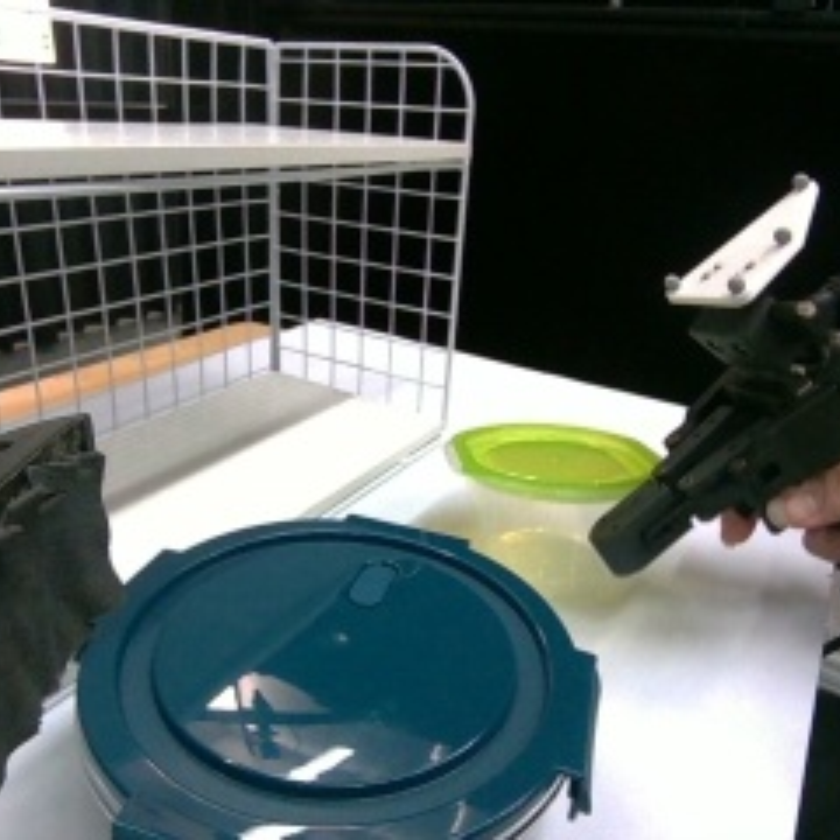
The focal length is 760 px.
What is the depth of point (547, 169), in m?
1.291
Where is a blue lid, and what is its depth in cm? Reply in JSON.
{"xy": [337, 684], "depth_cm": 21.2}
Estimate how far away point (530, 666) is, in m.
0.231
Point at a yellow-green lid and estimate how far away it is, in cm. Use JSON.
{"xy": [537, 460], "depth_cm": 38.4}
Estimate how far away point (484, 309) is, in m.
1.434
